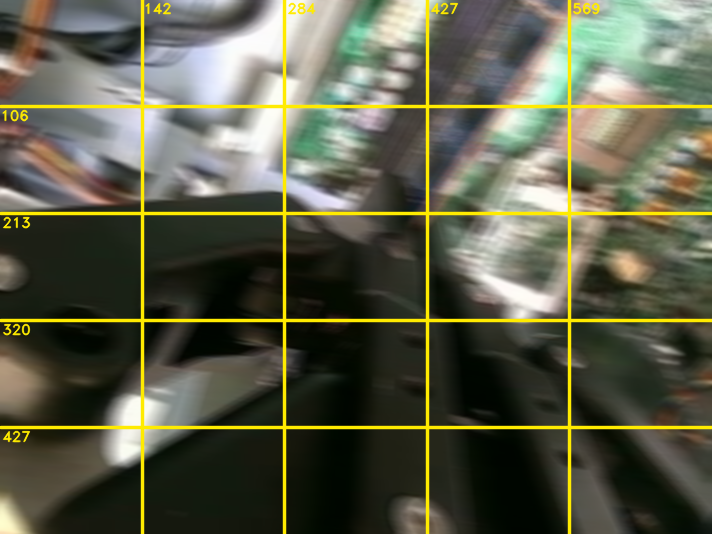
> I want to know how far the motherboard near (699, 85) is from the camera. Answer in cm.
26.1 centimetres.
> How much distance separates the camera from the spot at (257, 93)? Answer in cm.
28.2 centimetres.
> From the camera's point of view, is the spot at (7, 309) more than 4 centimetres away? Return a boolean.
True
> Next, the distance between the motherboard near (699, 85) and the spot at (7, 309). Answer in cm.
27.7 centimetres.
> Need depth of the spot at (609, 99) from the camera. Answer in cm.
26.4 centimetres.
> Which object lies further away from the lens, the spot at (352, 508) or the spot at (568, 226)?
The spot at (568, 226).
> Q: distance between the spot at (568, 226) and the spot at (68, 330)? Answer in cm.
26.7 centimetres.
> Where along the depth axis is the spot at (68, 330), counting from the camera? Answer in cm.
7.2 centimetres.
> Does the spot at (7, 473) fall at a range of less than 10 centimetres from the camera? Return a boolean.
True
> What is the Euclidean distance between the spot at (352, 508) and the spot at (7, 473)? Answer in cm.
3.3 centimetres.
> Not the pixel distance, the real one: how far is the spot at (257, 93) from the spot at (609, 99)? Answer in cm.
15.2 centimetres.
